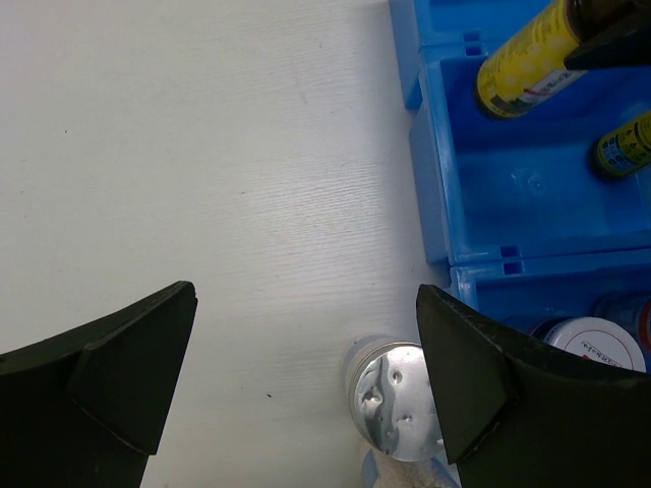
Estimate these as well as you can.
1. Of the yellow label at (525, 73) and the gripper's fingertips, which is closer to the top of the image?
the yellow label at (525, 73)
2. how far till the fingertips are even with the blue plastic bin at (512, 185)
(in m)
~0.196 meters
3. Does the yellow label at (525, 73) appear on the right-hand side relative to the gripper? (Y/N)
Y
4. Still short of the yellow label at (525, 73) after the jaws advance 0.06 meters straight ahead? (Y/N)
Y
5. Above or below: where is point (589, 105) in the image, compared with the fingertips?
above
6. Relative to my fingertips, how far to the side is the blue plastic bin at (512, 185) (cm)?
18.3 centimeters right
